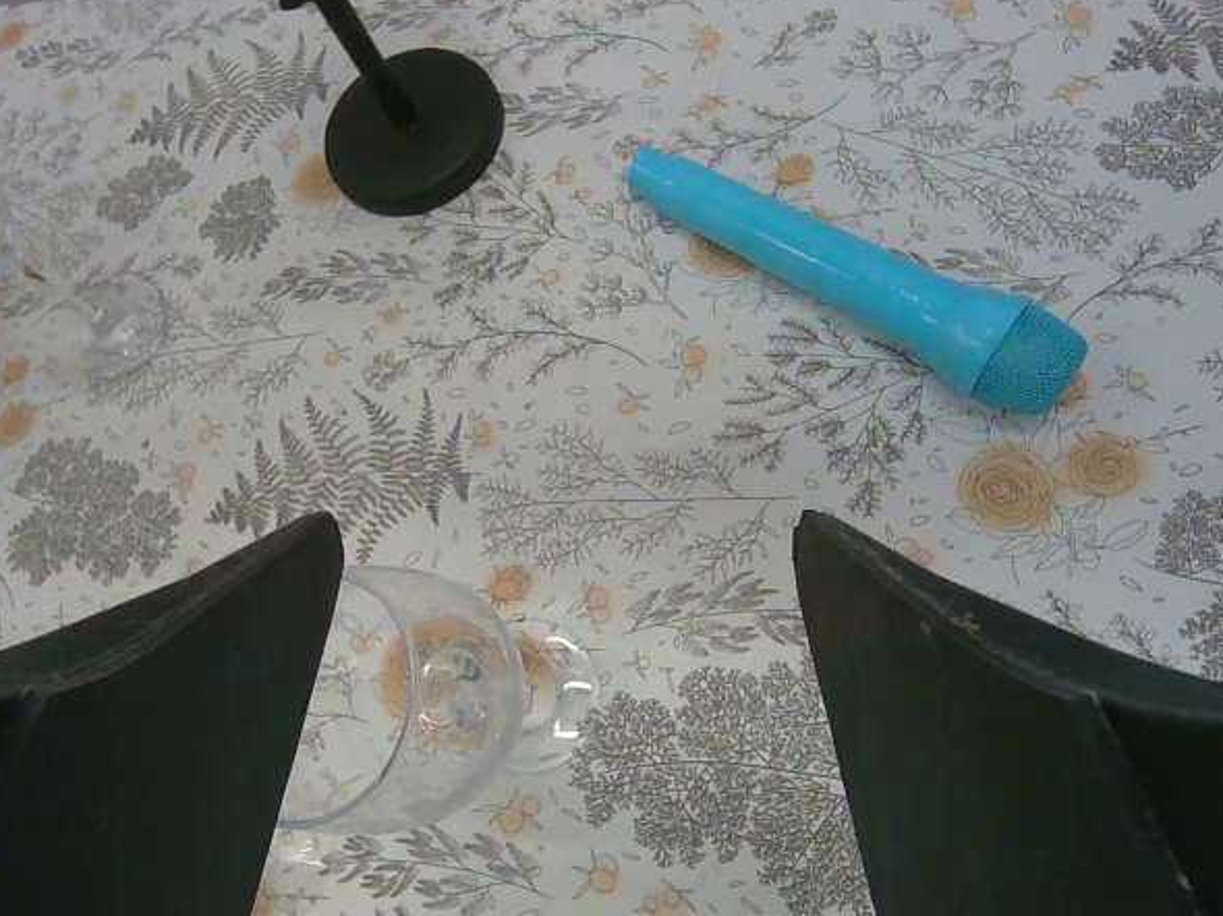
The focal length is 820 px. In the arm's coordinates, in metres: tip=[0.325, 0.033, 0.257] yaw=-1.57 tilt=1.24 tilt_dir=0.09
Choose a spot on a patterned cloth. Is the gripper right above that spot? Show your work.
Patterned cloth: at (606, 413)
Where the gripper would land: (703, 654)
Gap right in the picture ≈ -0.043 m
Gap up in the picture ≈ 0.120 m
Picture right, in the arm's axes = (cos(yaw), sin(yaw)) = (cos(-1.57), sin(-1.57)) = (0.001, -1.000)
Picture up, in the arm's axes = (-sin(yaw), cos(yaw)) = (1.000, 0.001)
Move = gap right · picture right + gap up · picture up = -0.043 · (0.001, -1.000) + 0.120 · (1.000, 0.001) = (0.120, 0.043) m
New position = tip + move = (0.325, 0.033) + (0.120, 0.043) = (0.445, 0.076) m
Length of the move = √(0.120² + 0.043²) = 0.127 m
Lined up (within 0.02 m)? 0.127 ≥ 0.02, so no
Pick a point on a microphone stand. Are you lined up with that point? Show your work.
Microphone stand: at (413, 133)
Where the gripper would land: (703, 654)
Gap right in the picture ≈ -0.155 m
Gap up in the picture ≈ 0.302 m
Picture right, in the arm's axes = (cos(yaw), sin(yaw)) = (cos(-1.57), sin(-1.57)) = (0.001, -1.000)
Picture up, in the arm's axes = (-sin(yaw), cos(yaw)) = (1.000, 0.001)
Move = gap right · picture right + gap up · picture up = -0.155 · (0.001, -1.000) + 0.302 · (1.000, 0.001) = (0.302, 0.155) m
New position = tip + move = (0.325, 0.033) + (0.302, 0.155) = (0.627, 0.188) m
Length of the move = √(0.302² + 0.155²) = 0.339 m
Lined up (within 0.02 m)? 0.339 ≥ 0.02, so no
